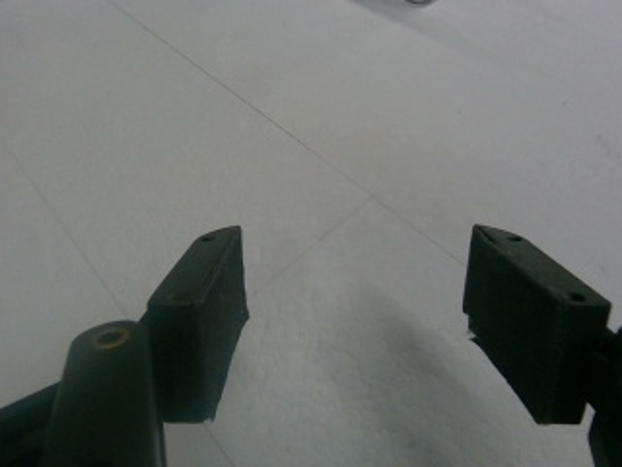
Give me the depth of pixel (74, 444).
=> Roughly 1.9 inches
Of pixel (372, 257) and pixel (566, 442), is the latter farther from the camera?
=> No
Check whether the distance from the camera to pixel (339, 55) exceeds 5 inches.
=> Yes
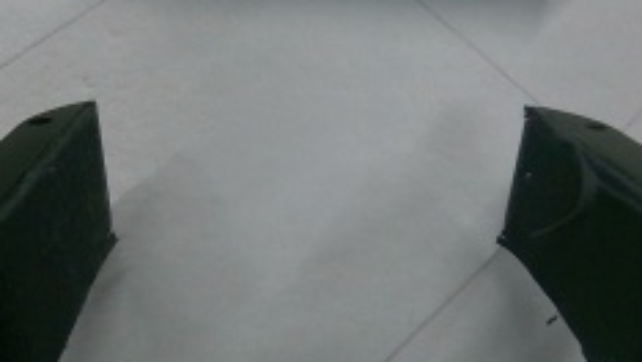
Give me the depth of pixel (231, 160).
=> Roughly 4.5 inches
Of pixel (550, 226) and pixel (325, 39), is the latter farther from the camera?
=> Yes
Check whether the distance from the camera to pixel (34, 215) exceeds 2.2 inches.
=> Yes
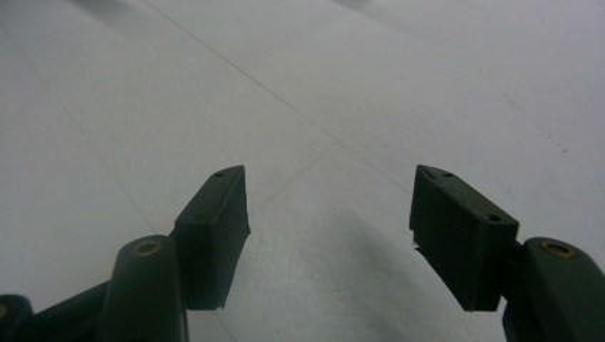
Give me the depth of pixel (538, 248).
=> Roughly 2.5 inches
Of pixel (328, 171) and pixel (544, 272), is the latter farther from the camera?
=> No
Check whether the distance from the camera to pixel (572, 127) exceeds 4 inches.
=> Yes
